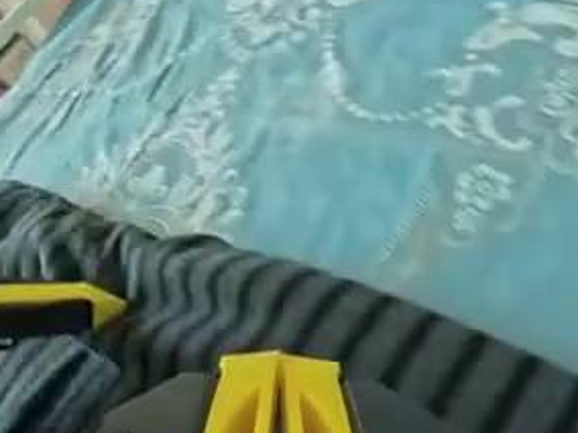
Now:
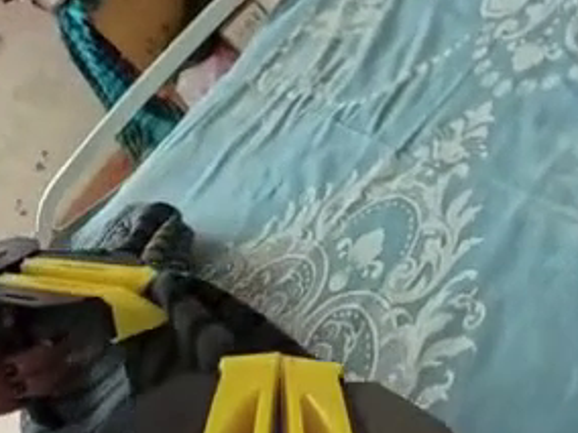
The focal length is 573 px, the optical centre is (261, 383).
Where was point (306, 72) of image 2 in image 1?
[85, 74]
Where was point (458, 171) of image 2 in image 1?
[216, 115]
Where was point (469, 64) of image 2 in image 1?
[218, 45]
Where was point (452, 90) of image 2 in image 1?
[207, 64]
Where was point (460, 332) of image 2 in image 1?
[230, 207]
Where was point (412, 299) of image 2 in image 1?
[191, 200]
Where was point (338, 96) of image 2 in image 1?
[115, 85]
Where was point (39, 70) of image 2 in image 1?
out of view
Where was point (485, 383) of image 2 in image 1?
[252, 230]
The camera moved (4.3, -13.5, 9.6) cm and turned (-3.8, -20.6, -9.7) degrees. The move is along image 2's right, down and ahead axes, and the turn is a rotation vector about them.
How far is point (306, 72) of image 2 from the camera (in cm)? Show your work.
In image 1: (85, 74)
Lens distortion: too large to triangulate
Depth by eye ≈ 69.3 cm
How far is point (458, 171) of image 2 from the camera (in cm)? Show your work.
In image 1: (216, 115)
Lens distortion: too large to triangulate
Depth by eye ≈ 40.9 cm
